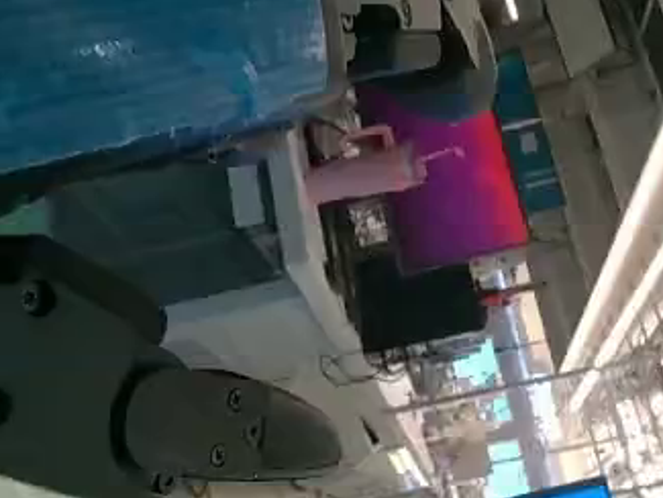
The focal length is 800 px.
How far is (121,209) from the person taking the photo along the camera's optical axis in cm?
205.0

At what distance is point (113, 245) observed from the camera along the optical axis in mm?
2031

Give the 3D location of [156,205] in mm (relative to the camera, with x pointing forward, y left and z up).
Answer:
(2039, 441, 108)

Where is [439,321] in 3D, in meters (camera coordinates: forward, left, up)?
(2.197, -0.299, -0.201)

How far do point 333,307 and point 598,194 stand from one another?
381.4 centimetres

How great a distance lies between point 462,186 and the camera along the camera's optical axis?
83.59 inches

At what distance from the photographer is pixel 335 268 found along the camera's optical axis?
204.2 centimetres

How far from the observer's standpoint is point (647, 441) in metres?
5.15

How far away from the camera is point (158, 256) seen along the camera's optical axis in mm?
2006

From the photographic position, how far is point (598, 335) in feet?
17.68

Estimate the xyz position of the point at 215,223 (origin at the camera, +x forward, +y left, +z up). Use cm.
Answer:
(198.6, 28.5, 6.1)

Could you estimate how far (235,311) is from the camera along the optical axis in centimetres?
187.8

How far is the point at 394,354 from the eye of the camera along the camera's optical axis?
2.25 meters

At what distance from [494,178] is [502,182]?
0.02m
